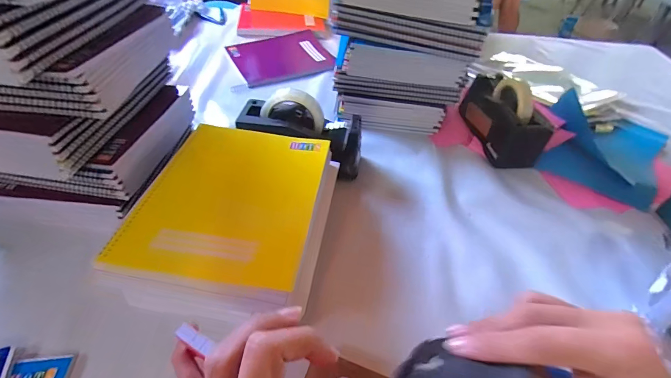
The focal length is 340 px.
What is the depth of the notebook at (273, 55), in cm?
87.4
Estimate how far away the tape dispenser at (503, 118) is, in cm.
65.3
